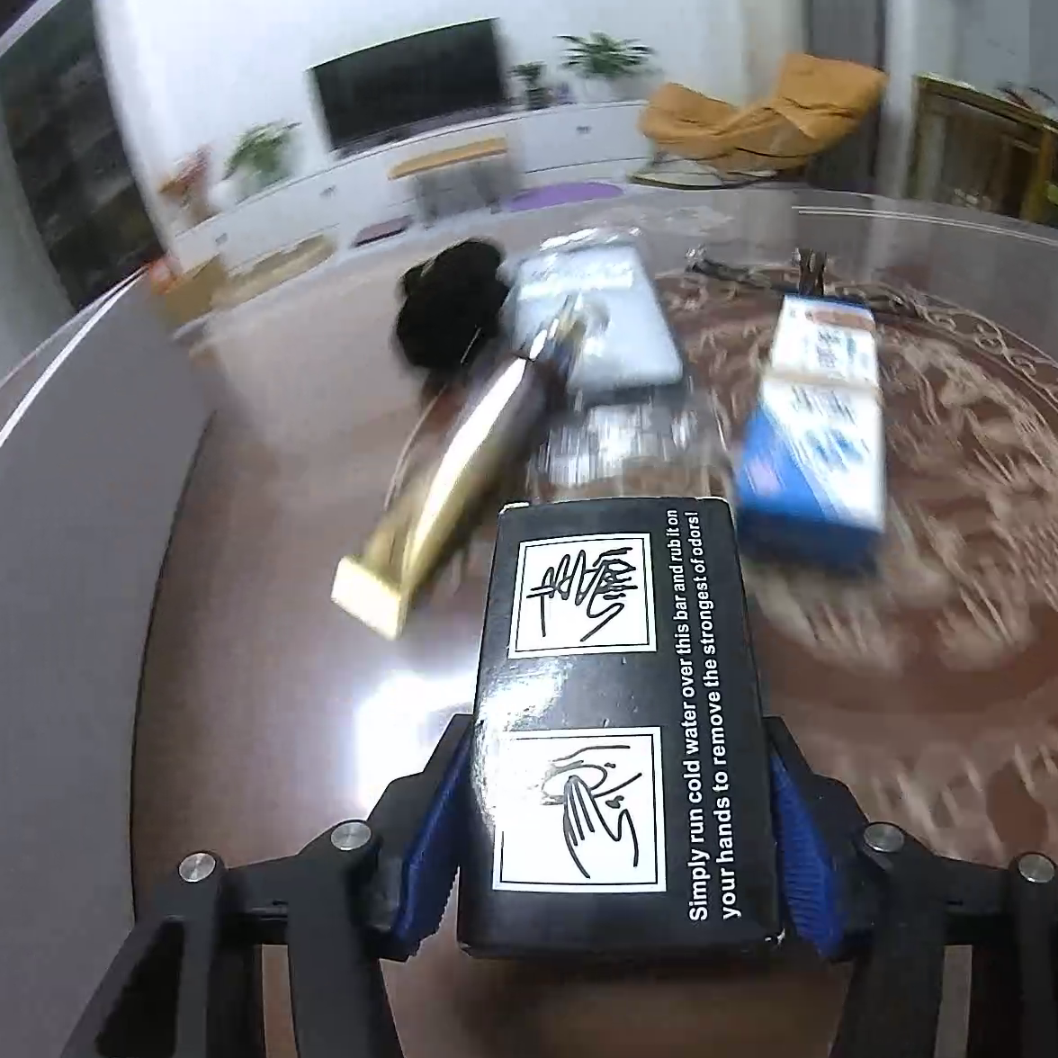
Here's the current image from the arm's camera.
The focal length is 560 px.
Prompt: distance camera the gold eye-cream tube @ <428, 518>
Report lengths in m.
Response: 0.177 metres

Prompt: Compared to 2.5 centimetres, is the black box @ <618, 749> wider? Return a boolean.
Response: true

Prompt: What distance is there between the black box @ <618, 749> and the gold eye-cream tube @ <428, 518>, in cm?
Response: 11.5 centimetres

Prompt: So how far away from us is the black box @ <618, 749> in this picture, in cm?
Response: 9.7 centimetres

